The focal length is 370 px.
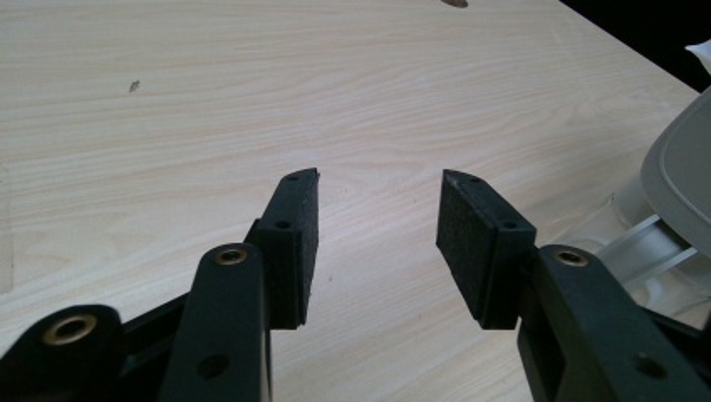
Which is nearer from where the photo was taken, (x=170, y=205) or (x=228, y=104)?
(x=170, y=205)

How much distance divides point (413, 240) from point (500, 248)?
0.553 feet

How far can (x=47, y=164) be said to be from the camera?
0.223m

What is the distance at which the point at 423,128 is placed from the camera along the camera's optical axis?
327 mm

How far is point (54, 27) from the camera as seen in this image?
30.3 centimetres

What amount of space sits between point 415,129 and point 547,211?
0.129 metres

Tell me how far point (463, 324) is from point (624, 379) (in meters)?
0.180

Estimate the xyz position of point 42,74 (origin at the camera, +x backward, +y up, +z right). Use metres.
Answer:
(-0.268, 0.094, -0.232)

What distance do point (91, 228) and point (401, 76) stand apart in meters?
0.297

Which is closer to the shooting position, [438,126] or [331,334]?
[331,334]

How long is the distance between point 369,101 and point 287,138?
0.094 metres

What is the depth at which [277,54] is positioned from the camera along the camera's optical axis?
34.9cm

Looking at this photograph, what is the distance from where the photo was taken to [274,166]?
26.1cm

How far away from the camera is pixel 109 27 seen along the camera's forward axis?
319mm

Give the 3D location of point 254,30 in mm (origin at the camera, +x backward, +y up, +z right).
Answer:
(-366, 172, -103)

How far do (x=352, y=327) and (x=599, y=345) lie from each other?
0.528 ft

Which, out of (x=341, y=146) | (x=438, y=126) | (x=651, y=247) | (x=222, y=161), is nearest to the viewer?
(x=651, y=247)

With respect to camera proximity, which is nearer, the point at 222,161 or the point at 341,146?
the point at 222,161

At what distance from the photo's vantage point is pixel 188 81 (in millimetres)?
298

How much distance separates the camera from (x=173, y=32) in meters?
0.335

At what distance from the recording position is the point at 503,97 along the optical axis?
0.391 m

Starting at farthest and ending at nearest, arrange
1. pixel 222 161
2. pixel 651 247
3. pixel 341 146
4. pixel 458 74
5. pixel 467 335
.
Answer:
pixel 458 74, pixel 341 146, pixel 222 161, pixel 467 335, pixel 651 247

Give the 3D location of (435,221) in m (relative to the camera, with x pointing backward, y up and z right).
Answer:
(-0.262, -0.015, 0.057)
